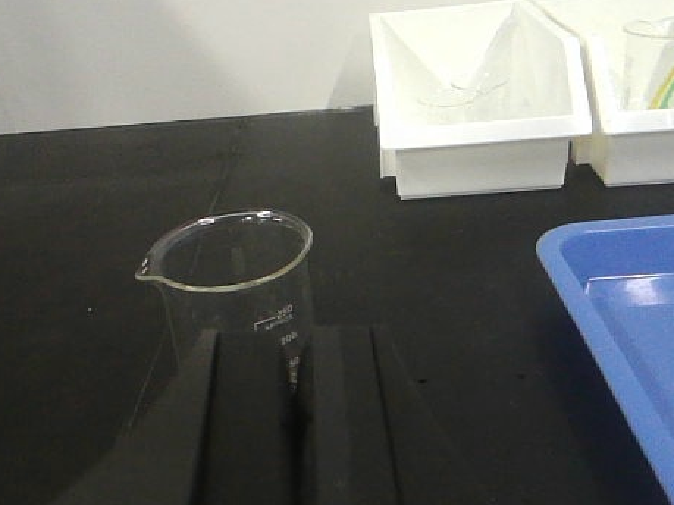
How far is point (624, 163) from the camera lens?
568mm

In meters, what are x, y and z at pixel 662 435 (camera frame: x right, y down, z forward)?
(0.130, 0.072, 0.307)

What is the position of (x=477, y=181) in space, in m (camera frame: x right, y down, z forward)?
(0.112, -0.057, 0.582)

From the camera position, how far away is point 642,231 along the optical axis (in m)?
0.454

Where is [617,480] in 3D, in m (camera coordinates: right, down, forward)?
(0.120, 0.097, 0.330)

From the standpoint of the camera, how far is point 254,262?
0.366 m

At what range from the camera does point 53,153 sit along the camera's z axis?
2.549ft

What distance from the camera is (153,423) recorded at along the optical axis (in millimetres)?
84

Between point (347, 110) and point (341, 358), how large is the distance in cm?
73.8

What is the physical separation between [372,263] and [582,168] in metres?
0.224

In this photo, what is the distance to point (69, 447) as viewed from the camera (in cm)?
37.4

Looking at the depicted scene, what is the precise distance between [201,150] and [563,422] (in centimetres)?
49.3

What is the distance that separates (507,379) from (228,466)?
33.1 centimetres

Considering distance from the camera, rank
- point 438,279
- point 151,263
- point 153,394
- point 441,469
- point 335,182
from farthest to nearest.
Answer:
1. point 335,182
2. point 438,279
3. point 153,394
4. point 151,263
5. point 441,469

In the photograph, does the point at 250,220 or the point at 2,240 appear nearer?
the point at 250,220

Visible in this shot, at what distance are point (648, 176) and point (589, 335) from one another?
259 millimetres

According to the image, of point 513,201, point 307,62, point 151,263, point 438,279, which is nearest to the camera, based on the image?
point 151,263

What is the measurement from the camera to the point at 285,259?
353 mm

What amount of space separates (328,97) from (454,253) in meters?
0.370

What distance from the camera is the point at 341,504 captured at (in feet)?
0.241

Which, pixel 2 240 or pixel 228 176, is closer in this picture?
pixel 2 240

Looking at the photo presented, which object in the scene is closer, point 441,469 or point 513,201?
point 441,469

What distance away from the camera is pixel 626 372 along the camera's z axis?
1.125 feet
